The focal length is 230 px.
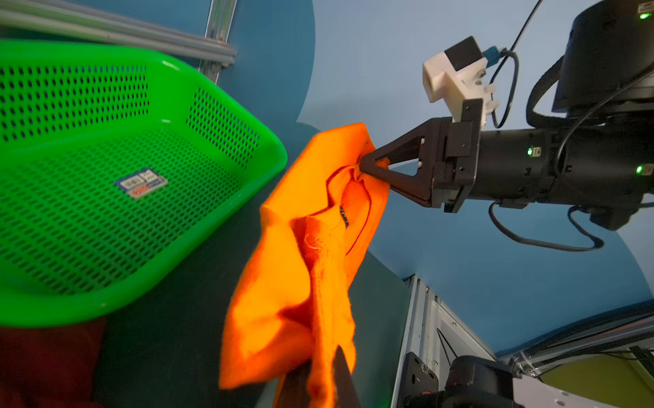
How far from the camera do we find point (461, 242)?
47.4 centimetres

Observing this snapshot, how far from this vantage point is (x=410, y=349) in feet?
1.306

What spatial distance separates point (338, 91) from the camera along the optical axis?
466 millimetres

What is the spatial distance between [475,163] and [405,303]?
37.3cm

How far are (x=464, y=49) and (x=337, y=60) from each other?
301mm

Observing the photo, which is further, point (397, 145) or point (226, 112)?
point (226, 112)

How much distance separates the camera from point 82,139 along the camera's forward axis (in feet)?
0.975

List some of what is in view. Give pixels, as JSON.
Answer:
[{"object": "dark neck label", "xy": [343, 220]}]

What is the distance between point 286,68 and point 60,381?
530 millimetres

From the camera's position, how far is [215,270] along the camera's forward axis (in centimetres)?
29.3

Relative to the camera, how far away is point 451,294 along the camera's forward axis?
0.528 metres

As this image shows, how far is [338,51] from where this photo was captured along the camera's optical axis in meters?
0.437

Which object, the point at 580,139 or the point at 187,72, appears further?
the point at 187,72

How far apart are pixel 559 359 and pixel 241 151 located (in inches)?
28.67

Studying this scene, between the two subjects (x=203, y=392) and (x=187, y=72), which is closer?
(x=203, y=392)

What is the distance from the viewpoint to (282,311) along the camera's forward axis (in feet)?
0.300

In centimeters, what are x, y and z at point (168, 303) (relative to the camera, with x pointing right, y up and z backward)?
(-16.7, -9.3, -24.4)

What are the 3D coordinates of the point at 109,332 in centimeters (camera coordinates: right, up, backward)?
(-19.5, -10.4, -20.7)
